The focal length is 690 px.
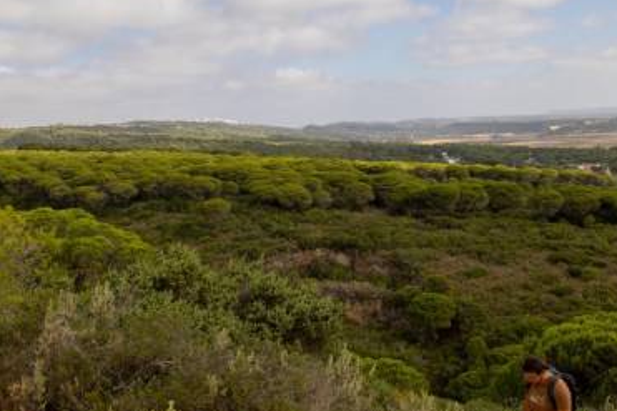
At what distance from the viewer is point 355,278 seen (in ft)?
84.2

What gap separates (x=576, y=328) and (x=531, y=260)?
1415 centimetres

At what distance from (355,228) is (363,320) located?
8862mm

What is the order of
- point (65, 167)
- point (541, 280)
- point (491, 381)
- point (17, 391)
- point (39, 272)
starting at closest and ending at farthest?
point (17, 391) → point (39, 272) → point (491, 381) → point (541, 280) → point (65, 167)

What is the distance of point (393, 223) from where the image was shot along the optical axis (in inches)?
1297

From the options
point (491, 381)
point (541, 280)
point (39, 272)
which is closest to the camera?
point (39, 272)

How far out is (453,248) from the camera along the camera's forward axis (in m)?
28.7

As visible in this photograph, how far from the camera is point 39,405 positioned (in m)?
6.82

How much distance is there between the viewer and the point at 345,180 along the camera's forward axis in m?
38.3

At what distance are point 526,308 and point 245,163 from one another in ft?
76.7

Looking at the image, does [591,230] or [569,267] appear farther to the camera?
[591,230]

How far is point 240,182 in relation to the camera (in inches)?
1518

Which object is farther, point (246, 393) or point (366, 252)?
point (366, 252)

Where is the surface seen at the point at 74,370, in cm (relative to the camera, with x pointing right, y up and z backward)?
(-245, -172, -702)

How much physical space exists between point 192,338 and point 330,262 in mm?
19674

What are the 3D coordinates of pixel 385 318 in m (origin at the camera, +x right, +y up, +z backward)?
(2.49, -3.74, -22.65)

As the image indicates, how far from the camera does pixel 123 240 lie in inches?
721

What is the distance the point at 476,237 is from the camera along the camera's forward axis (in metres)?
30.3

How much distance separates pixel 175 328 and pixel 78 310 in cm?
139

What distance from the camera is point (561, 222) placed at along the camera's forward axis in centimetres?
3334

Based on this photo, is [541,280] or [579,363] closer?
[579,363]

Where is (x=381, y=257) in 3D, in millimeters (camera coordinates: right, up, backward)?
(2891, -2090, -27654)

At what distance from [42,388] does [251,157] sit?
141 feet
